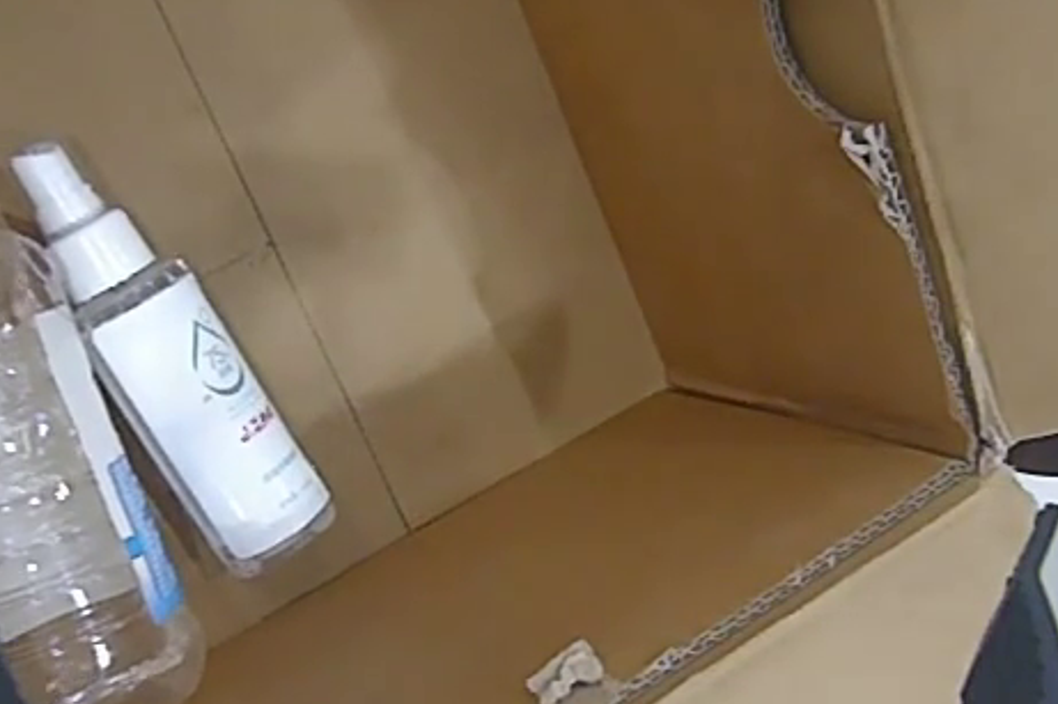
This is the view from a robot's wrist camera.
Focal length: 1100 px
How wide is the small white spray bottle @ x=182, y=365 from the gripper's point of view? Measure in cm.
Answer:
about 4 cm
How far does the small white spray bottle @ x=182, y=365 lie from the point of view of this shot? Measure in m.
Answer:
about 0.32 m
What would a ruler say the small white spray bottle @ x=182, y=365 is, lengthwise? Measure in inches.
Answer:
about 5 in
